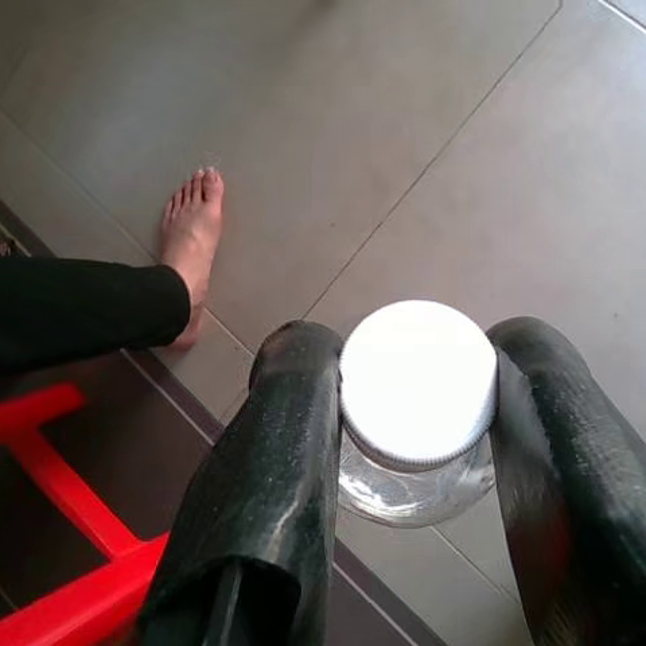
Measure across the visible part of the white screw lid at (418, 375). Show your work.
Actual size: about 2.8 cm
Edges: (418, 300), (418, 469)
Size in the image = 469 - 300 = 169 px
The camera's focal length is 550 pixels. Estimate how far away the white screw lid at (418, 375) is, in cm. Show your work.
Depth = focal length * actual size / size in the image = 550 * 2.8 / 169 = 9.1 cm
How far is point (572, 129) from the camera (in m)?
0.623
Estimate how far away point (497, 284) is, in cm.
63.9
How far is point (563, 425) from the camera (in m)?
0.065
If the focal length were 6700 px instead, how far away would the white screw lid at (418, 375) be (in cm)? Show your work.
Depth = focal length * actual size / size in the image = 6700 * 2.8 / 169 = 111.0 cm
